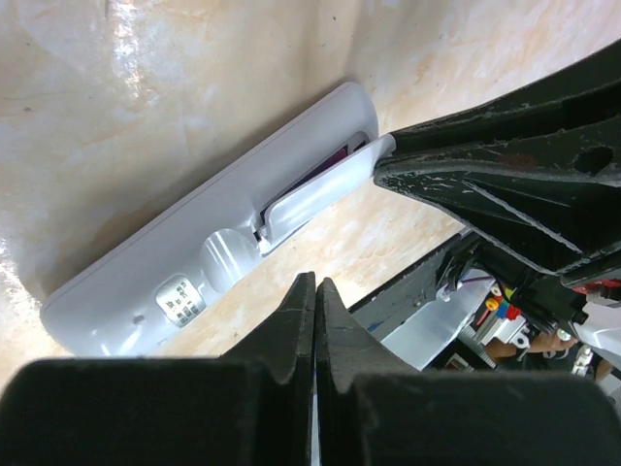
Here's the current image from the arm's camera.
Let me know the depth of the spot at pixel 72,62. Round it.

10 cm

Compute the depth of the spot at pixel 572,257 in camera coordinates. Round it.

15 cm

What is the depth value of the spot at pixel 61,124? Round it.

10 cm

